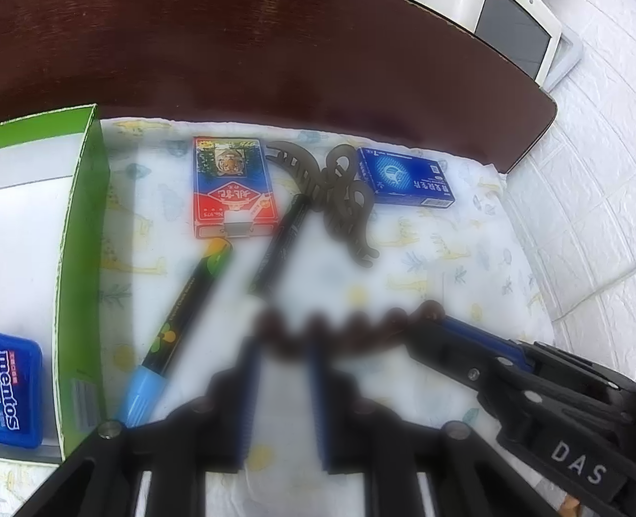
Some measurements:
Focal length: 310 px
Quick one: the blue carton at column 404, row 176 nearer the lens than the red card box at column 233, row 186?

No.

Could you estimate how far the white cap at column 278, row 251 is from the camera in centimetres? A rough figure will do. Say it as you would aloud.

Twenty centimetres.

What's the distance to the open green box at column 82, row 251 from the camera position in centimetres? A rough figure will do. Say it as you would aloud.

Thirteen centimetres.

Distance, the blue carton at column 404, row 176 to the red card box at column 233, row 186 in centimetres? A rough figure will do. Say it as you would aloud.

Sixteen centimetres.

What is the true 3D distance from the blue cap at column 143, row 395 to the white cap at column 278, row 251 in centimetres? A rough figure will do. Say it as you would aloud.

Twelve centimetres.

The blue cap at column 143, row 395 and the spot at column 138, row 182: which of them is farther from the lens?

The spot at column 138, row 182.

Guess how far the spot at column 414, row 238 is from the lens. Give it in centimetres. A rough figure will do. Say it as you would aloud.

Twenty-seven centimetres.

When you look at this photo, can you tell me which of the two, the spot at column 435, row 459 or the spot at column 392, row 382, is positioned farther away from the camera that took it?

The spot at column 392, row 382.

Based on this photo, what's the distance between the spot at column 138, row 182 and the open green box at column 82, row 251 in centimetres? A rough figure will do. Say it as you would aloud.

Nine centimetres.

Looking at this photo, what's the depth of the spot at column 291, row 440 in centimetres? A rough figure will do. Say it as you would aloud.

Sixteen centimetres.

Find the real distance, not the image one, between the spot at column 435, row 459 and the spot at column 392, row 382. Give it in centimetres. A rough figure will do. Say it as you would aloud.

Fourteen centimetres.

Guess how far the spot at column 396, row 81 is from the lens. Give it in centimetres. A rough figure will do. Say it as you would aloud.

Twenty-three centimetres.

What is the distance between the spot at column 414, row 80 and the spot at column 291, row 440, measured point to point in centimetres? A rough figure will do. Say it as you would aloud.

Twenty-nine centimetres.

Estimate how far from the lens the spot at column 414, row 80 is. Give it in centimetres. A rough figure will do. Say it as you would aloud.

Twenty-three centimetres.

